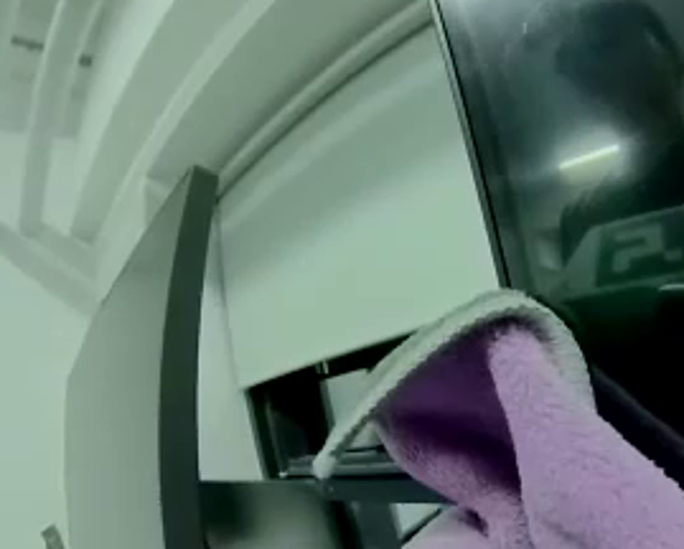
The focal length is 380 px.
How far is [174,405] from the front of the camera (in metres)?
0.153

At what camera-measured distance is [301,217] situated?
0.949 meters

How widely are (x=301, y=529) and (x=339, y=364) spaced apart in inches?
32.72

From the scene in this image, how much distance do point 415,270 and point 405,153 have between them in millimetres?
223

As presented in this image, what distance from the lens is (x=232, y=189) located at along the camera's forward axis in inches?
48.82

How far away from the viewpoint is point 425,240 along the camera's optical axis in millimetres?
667

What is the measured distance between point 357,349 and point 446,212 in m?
0.312

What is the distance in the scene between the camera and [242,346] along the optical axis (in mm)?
1115

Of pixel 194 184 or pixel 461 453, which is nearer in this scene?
pixel 461 453

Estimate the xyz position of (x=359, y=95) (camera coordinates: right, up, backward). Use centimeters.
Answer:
(2.2, 38.2, -85.5)

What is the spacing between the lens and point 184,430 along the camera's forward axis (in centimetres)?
15.0

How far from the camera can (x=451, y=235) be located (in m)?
0.628

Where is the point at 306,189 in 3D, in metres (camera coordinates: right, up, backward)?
(-0.083, 0.194, -0.949)

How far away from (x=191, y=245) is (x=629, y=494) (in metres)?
0.190

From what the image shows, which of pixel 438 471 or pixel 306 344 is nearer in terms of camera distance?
pixel 438 471

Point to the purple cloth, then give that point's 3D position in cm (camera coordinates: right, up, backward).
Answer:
(560,471), at (5.0, -4.6, -7.3)

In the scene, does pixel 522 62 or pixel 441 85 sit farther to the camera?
pixel 441 85

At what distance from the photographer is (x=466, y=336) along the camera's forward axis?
0.317 ft
